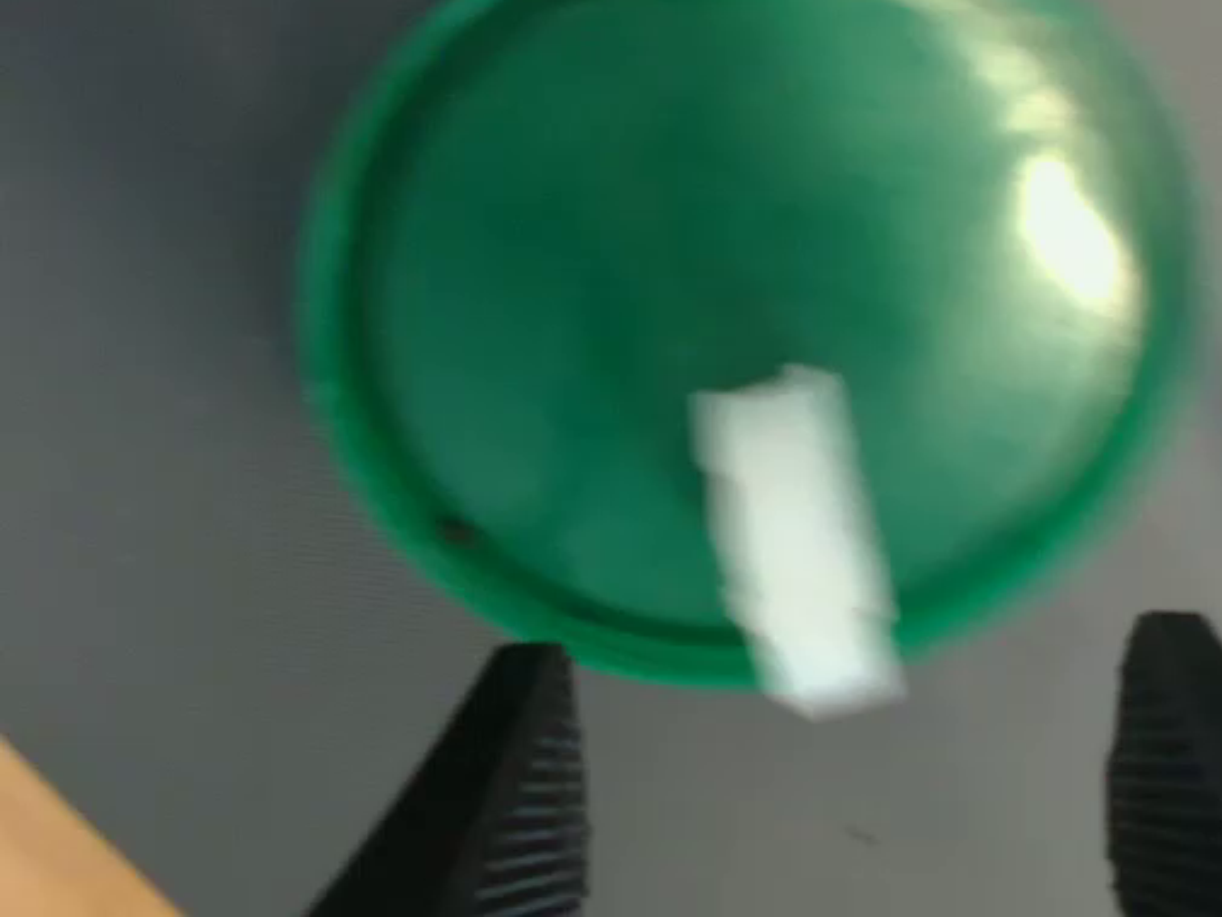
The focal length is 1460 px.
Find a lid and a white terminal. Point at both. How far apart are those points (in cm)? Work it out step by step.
Lid: pixel (727, 168), depth ≈ 14.7 cm
White terminal: pixel (794, 533), depth ≈ 15.7 cm
Difference across the image ≈ 3.9 cm
Depth difference = 15.7 − 14.7 = 1.0 cm
Straight-line distance = √(difference across the image² + depth difference²) = √(3.9² + 1.0²) = 4.0 cm
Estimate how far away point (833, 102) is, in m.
0.144
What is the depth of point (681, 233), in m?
0.148
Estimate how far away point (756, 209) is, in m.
0.148
